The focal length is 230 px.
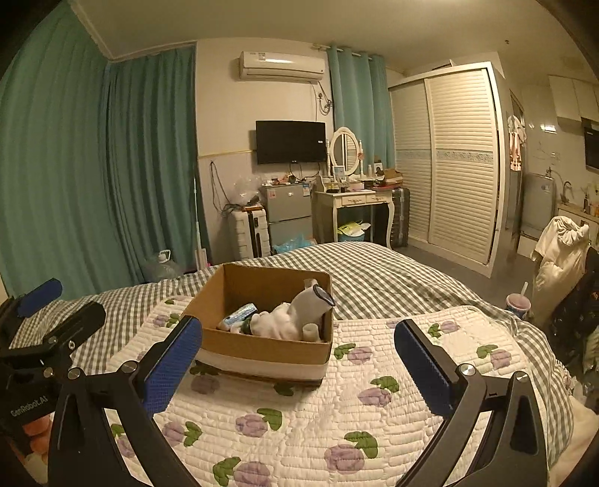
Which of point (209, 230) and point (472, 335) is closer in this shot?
point (472, 335)

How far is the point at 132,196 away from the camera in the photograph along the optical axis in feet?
5.576

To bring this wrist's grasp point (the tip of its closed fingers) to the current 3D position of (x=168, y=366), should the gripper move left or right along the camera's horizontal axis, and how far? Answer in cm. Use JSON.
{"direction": "left", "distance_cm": 5.2}

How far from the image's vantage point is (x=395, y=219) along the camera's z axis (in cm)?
234.9

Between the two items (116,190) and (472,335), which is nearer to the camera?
(472,335)

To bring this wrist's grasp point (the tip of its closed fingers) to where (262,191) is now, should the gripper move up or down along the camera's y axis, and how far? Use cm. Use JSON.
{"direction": "up", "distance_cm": 53.3}

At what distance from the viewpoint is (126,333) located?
383 millimetres

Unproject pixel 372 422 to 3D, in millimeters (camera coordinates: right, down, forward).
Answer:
(95, 222, 229)

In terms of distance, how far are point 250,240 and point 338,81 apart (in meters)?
1.978

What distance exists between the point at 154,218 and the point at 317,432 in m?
2.189

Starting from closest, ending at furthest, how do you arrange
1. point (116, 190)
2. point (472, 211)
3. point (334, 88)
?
point (116, 190) → point (472, 211) → point (334, 88)

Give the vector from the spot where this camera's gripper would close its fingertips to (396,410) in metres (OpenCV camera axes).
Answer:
(0.129, 0.177, 0.107)

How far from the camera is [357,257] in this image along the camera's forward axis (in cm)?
69.1

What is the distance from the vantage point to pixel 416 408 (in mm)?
227

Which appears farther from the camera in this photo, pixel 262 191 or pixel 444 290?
pixel 262 191

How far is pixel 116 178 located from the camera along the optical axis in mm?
1542

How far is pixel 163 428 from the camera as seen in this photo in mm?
221

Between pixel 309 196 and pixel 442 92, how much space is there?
180.4 centimetres

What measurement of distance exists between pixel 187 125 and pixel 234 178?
0.731 meters

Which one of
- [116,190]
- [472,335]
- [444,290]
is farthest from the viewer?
[116,190]

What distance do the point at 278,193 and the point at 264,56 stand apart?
1397 mm

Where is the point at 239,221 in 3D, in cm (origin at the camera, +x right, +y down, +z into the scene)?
(-46.2, -23.3, 174.8)

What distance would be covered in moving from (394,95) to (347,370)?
3033 millimetres

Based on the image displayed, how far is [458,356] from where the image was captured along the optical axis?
0.273m

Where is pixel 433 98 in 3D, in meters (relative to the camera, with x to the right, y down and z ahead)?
(1.400, -1.588, 1.703)

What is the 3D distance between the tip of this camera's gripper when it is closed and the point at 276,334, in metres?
0.195

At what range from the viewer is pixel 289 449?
0.664ft
